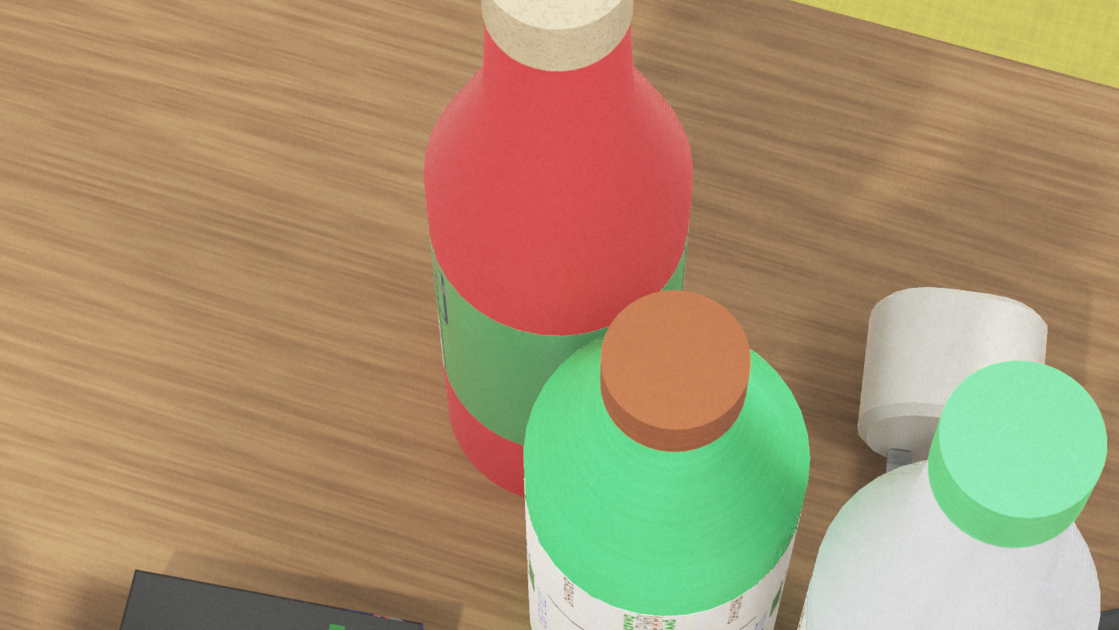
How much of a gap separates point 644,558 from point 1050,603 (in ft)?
0.292

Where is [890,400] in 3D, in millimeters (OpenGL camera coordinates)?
(84, -22, -716)

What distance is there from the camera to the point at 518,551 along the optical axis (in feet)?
2.426

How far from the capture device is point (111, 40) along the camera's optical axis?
798 mm

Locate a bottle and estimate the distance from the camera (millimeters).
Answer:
(547, 211), 598 millimeters

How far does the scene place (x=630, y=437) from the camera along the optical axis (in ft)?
1.876

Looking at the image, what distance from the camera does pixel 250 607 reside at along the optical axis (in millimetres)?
705

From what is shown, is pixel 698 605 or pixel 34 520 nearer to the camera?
pixel 698 605

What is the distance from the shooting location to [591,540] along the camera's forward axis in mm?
600

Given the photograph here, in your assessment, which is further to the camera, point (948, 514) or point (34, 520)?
point (34, 520)

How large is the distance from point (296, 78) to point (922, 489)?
1.033ft

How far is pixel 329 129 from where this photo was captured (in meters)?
0.787

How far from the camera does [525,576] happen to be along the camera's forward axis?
73.7cm

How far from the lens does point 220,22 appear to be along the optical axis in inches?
31.52

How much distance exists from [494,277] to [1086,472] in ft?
0.532

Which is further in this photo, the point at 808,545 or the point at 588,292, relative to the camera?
the point at 808,545

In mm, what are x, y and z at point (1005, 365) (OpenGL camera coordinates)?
(81, -9, -511)

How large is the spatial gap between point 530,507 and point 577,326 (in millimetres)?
43
